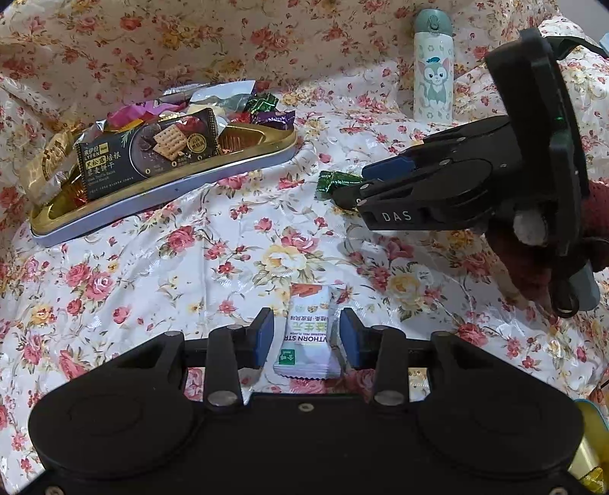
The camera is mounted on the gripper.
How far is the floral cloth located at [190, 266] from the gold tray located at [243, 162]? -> About 10.5 centimeters.
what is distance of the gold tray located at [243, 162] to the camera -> About 24.2 centimeters.
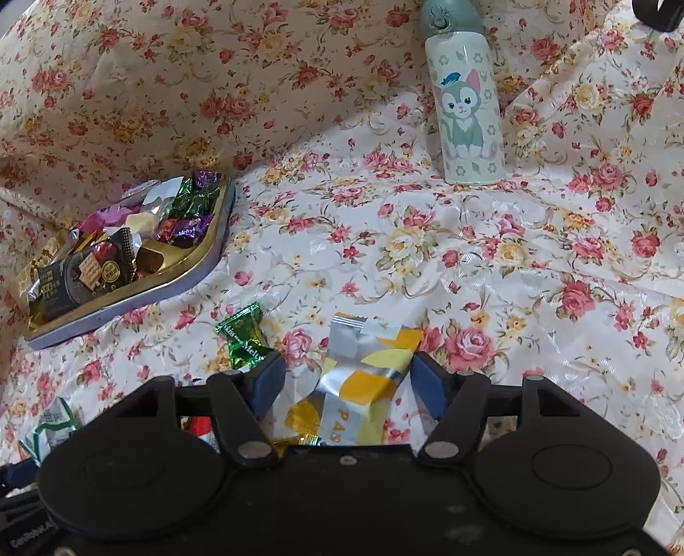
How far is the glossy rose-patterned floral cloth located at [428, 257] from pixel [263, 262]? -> About 12.7 centimeters.
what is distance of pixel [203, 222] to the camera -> About 25.0 centimeters.
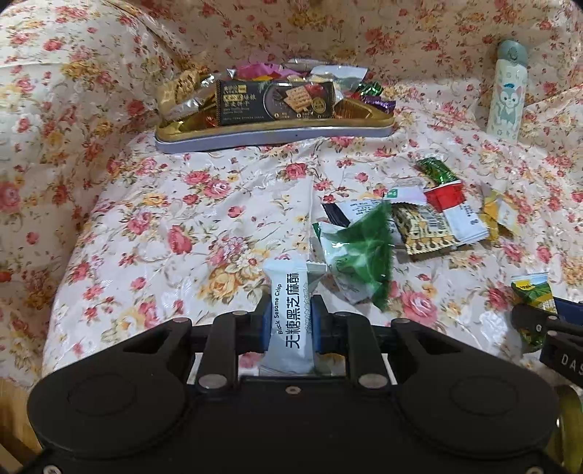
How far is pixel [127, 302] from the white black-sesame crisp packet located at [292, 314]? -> About 14.1 centimeters.
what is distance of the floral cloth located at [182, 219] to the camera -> About 23.4 centimeters.
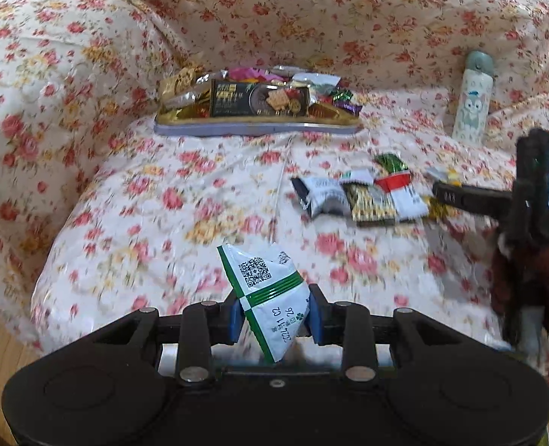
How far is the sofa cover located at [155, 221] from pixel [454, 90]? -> About 59.7 centimeters.
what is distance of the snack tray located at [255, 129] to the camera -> About 36.9 centimeters.
